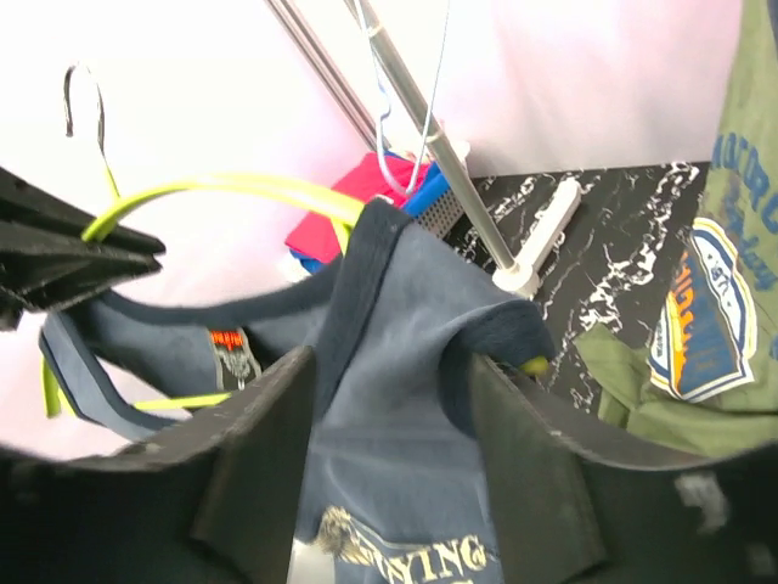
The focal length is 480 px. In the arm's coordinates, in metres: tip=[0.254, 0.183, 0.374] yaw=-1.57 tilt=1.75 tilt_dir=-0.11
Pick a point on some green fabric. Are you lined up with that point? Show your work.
Green fabric: pixel (695, 392)
Spot straight below the gripper: (399, 371)
Offset right in the picture: about 0.102 m
Offset up in the picture: about 0.130 m, after correcting for the viewing angle (in raw pixels, the point is below the landing spot)
Picture right, in the arm's axes = (cos(yaw), sin(yaw)) = (cos(-1.57), sin(-1.57)) = (0.001, -1.000)
Picture up, in the arm's axes = (-sin(yaw), cos(yaw)) = (1.000, 0.001)
Move = offset right * picture right + offset up * picture up = 0.102 * (0.001, -1.000) + 0.130 * (1.000, 0.001) = (0.130, -0.102) m
Target = tip + move = (0.254, 0.183) + (0.130, -0.102) = (0.384, 0.081) m
Length of the move = sqrt(0.130^2 + (-0.102)^2) = 0.165 m
Lined up (within 0.02 m)? 0.165 >= 0.02, so no
